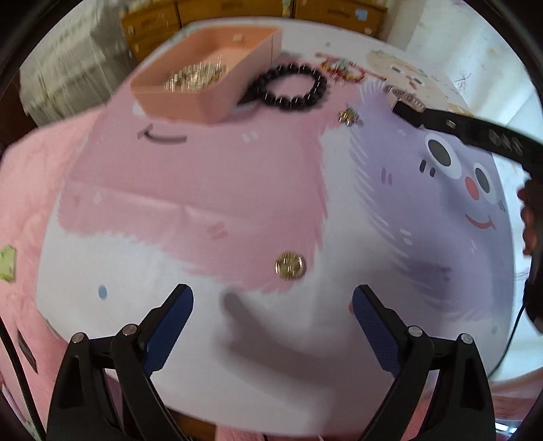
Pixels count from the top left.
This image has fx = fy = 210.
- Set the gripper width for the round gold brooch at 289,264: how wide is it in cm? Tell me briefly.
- I'd say 2.1cm.
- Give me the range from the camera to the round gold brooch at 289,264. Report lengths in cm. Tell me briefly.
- I'd estimate 14.6cm.
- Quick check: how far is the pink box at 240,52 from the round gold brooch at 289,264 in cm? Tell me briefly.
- I get 30.6cm.
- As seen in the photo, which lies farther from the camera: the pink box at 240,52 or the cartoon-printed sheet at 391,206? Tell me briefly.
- The pink box lies farther out.
